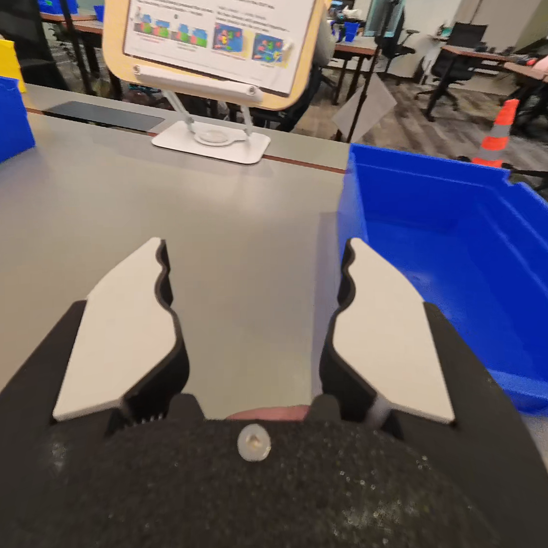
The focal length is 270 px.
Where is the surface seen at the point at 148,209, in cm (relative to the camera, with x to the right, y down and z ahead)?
(-18.2, -9.4, 37.0)

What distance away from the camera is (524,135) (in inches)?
142.27

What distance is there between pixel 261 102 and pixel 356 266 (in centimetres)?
41.8

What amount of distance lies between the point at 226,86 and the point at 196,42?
0.292 feet

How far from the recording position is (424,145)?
2.889 metres

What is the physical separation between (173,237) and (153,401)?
0.302 metres

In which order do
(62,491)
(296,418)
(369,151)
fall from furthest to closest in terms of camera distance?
(369,151)
(296,418)
(62,491)

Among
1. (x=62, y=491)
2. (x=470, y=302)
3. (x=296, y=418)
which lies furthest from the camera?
(x=470, y=302)

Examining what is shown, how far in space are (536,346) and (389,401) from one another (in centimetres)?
32.7

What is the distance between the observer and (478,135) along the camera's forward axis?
339.4 cm

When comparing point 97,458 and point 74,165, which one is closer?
point 97,458

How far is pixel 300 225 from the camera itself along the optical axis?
1.299 feet

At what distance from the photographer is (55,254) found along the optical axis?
291mm

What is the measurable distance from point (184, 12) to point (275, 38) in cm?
14.8

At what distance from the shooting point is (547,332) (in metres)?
0.281

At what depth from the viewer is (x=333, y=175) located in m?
0.524

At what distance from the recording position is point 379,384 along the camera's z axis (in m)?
0.067

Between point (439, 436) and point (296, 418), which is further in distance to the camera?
point (296, 418)

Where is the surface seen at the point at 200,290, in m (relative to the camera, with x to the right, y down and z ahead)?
(-0.081, 0.016, 0.290)

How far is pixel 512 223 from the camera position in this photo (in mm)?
344

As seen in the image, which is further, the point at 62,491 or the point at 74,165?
the point at 74,165

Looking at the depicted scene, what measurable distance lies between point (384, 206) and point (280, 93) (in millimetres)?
243

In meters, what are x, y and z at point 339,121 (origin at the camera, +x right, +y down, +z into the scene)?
(0.537, -1.280, 2.191)
